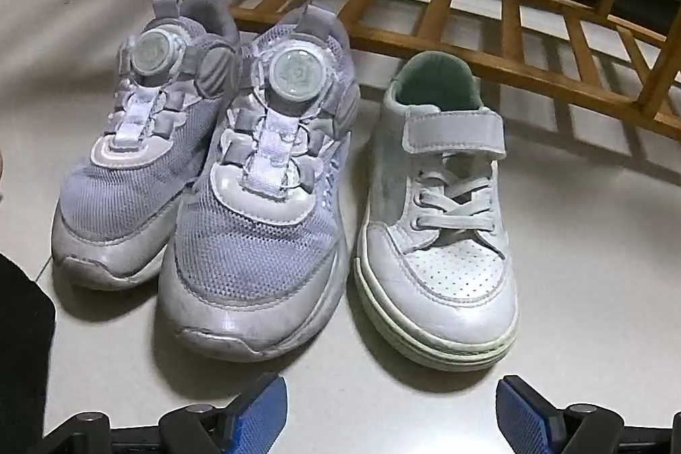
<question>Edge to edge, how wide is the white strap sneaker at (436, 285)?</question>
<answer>That'd be about 0.07 meters.</answer>
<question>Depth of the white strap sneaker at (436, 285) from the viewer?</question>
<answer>0.23 meters or so.</answer>
